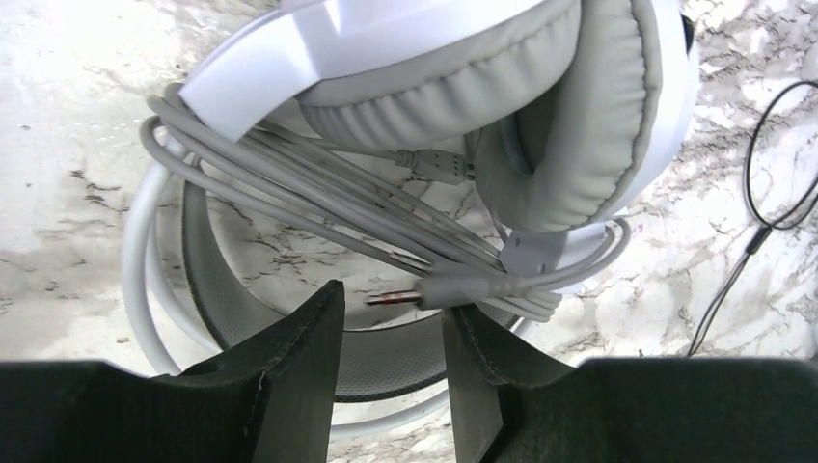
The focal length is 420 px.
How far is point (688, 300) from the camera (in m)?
0.32
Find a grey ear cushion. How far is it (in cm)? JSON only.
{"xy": [413, 103], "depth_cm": 10.4}
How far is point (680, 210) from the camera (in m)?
0.29
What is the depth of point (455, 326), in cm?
10.3
